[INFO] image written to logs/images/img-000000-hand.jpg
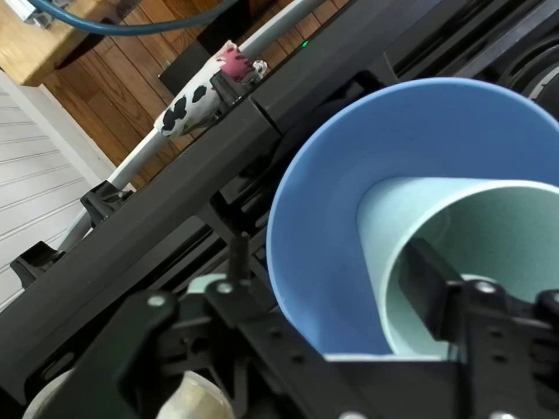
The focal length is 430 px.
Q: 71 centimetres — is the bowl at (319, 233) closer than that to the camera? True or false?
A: True.
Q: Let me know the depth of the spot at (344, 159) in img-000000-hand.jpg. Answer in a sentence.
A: The spot at (344, 159) in img-000000-hand.jpg is at a depth of 27.1 centimetres.
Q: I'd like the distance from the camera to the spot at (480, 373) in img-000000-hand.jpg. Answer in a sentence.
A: The spot at (480, 373) in img-000000-hand.jpg is at a depth of 8.3 centimetres.
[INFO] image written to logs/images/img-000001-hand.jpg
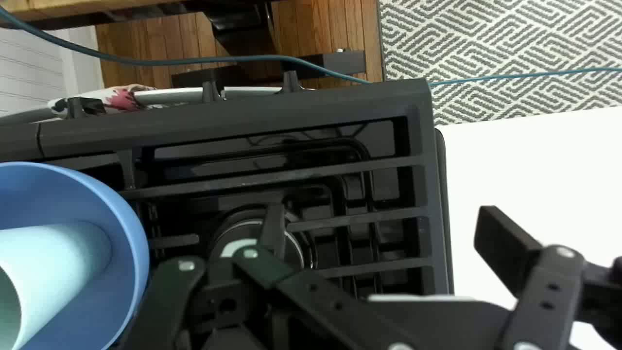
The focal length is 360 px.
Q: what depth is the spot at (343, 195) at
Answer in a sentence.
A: The range from the camera to the spot at (343, 195) is 39.6 centimetres.
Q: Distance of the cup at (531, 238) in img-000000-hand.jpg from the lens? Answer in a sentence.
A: Along the camera's viewing axis, the cup at (531, 238) in img-000000-hand.jpg is 20.5 centimetres out.
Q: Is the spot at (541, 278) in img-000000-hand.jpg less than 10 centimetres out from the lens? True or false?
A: False.
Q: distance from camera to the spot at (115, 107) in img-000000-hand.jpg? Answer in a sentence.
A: The z-distance from the camera to the spot at (115, 107) in img-000000-hand.jpg is 121.1 centimetres.
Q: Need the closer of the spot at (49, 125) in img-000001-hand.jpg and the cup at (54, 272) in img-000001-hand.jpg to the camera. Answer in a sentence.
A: From the camera's viewpoint, the closer of the spot at (49, 125) in img-000001-hand.jpg and the cup at (54, 272) in img-000001-hand.jpg is the cup at (54, 272) in img-000001-hand.jpg.
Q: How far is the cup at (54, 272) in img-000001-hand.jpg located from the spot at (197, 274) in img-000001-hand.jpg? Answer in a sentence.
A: From the cup at (54, 272) in img-000001-hand.jpg to the spot at (197, 274) in img-000001-hand.jpg it is 21.0 centimetres.
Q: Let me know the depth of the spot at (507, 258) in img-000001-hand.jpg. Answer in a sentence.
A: The range from the camera to the spot at (507, 258) in img-000001-hand.jpg is 13.5 centimetres.
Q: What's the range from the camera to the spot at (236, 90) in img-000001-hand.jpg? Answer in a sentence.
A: The distance between the lens and the spot at (236, 90) in img-000001-hand.jpg is 50.1 centimetres.
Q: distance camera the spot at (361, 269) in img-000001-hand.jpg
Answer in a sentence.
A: The distance between the lens and the spot at (361, 269) in img-000001-hand.jpg is 35.6 centimetres.
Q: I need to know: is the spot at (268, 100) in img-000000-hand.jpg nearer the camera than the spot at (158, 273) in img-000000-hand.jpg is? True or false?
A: True.
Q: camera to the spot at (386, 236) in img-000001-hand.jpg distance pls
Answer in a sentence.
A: Looking through the camera, the spot at (386, 236) in img-000001-hand.jpg is about 39.4 centimetres away.
